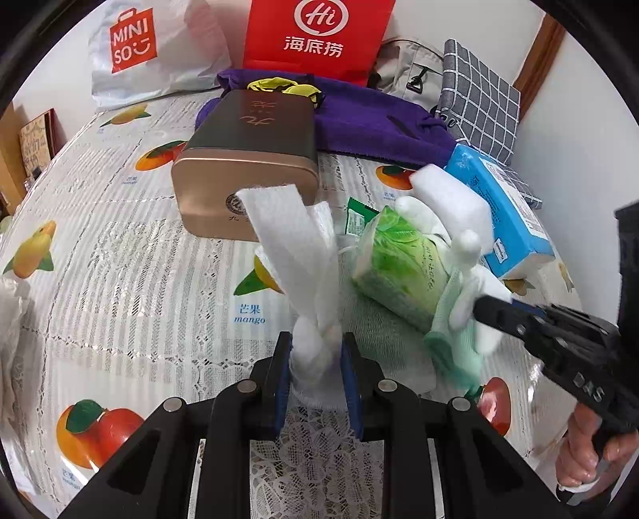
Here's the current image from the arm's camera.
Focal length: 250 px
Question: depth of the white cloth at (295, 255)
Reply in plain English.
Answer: Somewhere near 3.9 in.

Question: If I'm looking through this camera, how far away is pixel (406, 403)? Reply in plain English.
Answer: I'd say 2.6 in.

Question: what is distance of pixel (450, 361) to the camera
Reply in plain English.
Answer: It's roughly 5.0 in from the lens.

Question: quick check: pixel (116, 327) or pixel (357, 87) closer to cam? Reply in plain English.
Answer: Pixel (116, 327) is nearer.

